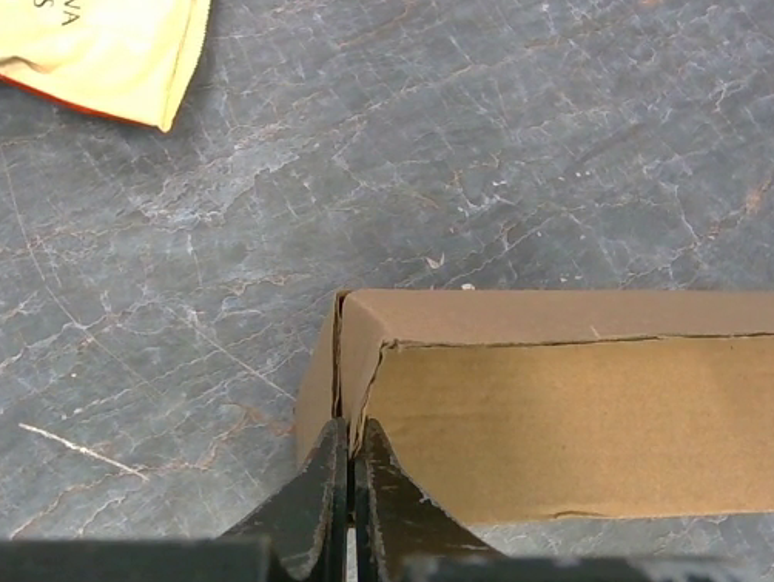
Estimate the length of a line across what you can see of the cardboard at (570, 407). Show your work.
Physical size ≈ 6.1 cm
Edges: (570, 515), (571, 292)
Apparent size = √((571 − 570)² + (515 − 292)²) = 223 px
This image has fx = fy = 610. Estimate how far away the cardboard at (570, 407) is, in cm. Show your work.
Depth = focal length × physical size ÷ apparent size = 610 × 6.1 ÷ 223 = 16.7 cm
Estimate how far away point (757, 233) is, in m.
0.416
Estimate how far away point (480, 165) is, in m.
0.387
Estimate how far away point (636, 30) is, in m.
0.440
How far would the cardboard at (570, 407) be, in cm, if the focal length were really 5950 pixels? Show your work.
Depth = focal length × physical size ÷ apparent size = 5950 × 6.1 ÷ 223 = 162.8 cm
